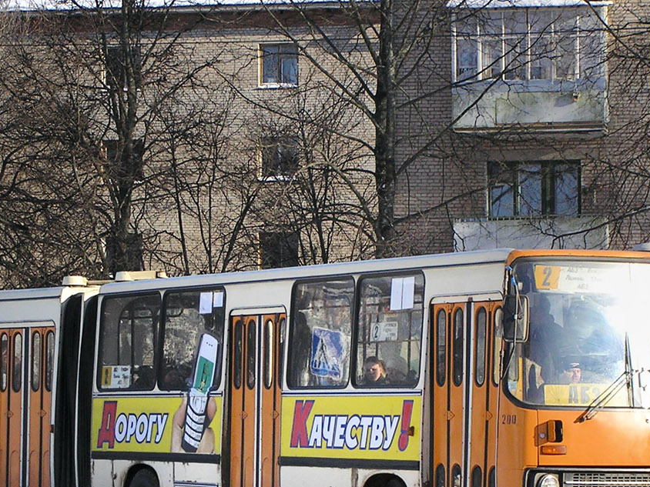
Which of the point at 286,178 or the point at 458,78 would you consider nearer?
the point at 286,178

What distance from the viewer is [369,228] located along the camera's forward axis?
29.0 metres

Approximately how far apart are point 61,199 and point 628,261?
2305 cm

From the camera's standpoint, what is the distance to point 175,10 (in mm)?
38776

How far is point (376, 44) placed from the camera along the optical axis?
3222cm

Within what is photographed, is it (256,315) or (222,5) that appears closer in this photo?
(256,315)

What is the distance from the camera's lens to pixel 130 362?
1744cm

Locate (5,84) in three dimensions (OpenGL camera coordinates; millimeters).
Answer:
(-7543, 3755, -35632)

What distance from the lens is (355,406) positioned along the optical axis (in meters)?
13.8

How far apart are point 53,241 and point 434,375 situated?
21.2 meters

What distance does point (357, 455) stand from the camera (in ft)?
44.6

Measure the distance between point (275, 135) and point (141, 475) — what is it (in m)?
14.4

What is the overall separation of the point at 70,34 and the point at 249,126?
181 inches

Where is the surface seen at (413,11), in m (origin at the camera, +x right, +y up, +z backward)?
(1.69, 4.41, -28.93)

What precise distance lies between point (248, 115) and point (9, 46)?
26.1ft

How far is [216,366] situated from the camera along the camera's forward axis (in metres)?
16.0

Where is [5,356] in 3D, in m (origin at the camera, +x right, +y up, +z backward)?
(-4.00, -1.42, -18.83)

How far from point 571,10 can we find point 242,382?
76.6 ft

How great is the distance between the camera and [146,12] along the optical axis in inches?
1343

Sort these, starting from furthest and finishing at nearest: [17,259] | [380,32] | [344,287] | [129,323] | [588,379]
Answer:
[17,259] → [380,32] → [129,323] → [344,287] → [588,379]

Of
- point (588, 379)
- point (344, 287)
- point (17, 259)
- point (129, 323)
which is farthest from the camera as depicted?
point (17, 259)

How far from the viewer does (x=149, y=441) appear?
1687cm
